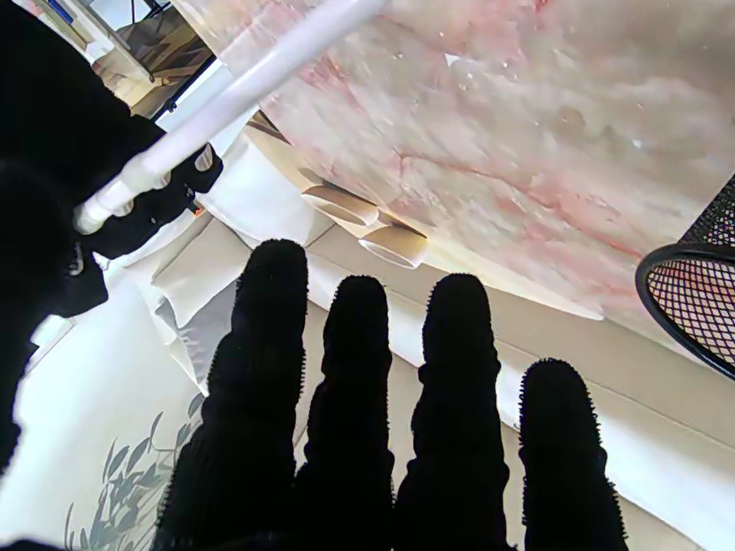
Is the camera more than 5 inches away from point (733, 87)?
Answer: yes
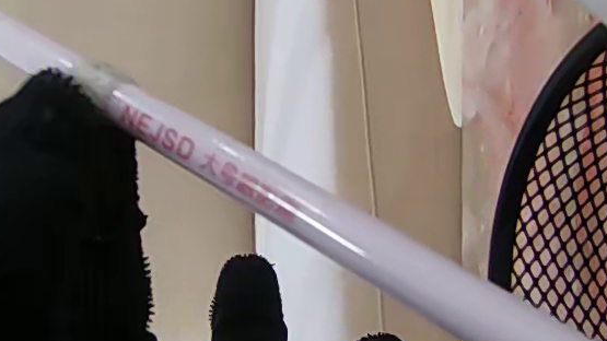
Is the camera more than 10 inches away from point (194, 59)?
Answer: yes
